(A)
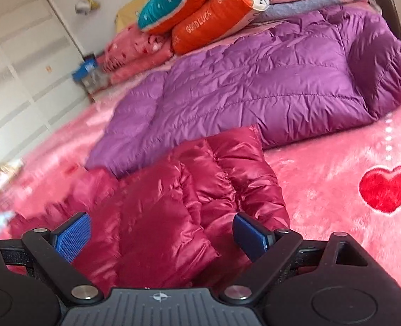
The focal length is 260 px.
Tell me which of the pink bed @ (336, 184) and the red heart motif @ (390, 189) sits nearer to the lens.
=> the red heart motif
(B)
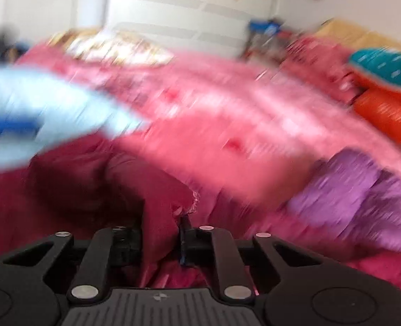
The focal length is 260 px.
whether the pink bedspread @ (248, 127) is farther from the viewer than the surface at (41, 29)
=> no
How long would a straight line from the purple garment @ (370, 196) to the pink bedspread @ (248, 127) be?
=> 329 millimetres
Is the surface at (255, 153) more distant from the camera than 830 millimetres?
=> no
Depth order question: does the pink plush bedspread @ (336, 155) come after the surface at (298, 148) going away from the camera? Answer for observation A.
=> no
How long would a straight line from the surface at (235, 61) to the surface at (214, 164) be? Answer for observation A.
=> 214 millimetres
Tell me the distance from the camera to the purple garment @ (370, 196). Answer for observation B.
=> 369 millimetres
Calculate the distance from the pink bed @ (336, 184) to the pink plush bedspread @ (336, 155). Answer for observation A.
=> 36 millimetres
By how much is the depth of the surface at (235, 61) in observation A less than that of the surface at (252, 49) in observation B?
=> 1798 millimetres
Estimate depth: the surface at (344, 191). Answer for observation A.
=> 182 millimetres
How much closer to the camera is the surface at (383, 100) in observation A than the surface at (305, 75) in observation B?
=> 1167 millimetres
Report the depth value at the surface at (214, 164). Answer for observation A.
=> 216 millimetres
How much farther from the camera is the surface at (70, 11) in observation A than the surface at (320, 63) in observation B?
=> 787 millimetres
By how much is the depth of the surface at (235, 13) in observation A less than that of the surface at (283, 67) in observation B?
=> 614 millimetres
